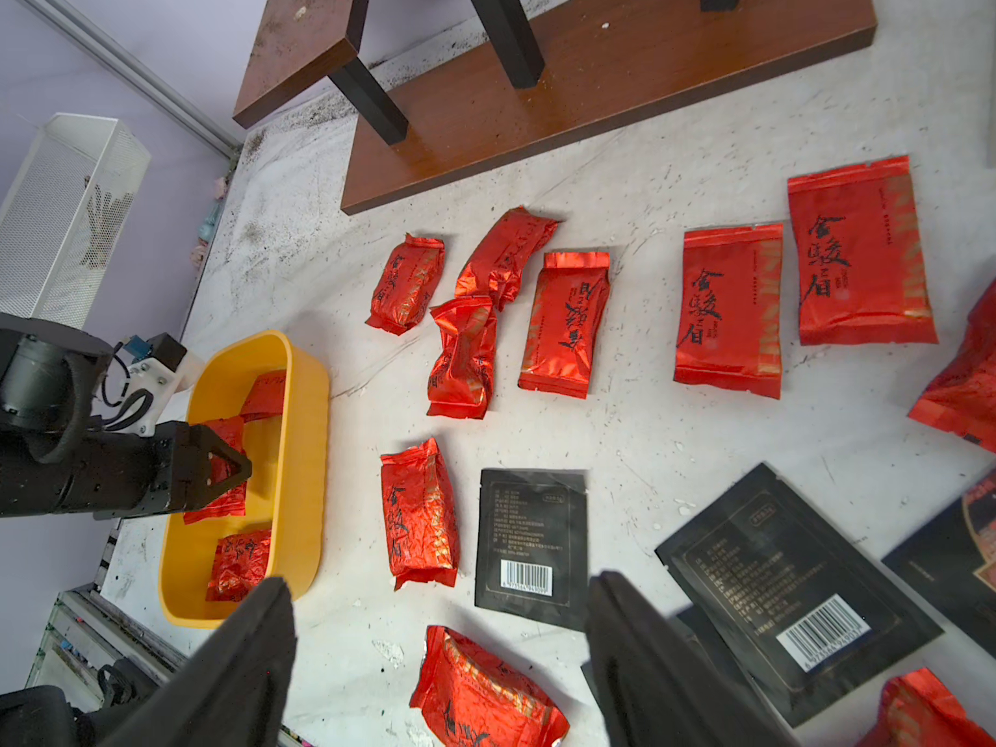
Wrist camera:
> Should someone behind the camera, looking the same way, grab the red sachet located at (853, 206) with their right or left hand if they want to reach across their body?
left
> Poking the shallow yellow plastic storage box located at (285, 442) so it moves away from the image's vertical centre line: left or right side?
right
